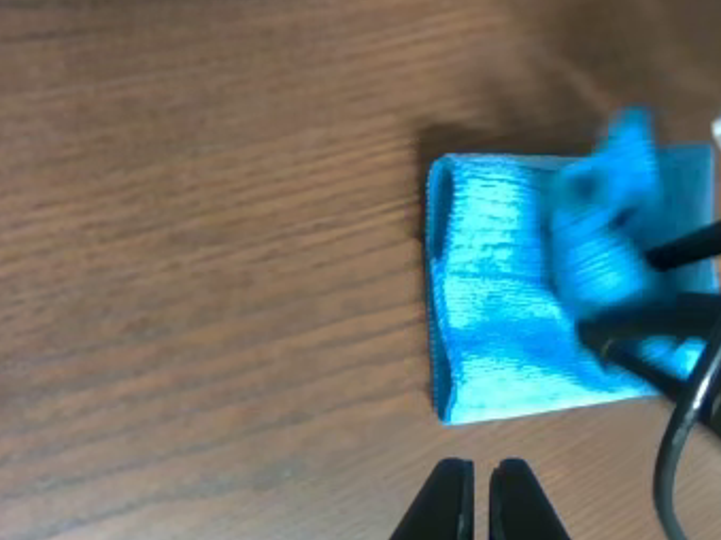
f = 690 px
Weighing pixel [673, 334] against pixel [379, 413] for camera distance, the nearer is pixel [673, 334].
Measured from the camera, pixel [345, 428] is 11.8 inches away.
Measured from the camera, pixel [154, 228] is 11.1 inches away.
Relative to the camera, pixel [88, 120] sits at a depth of 11.0 inches.
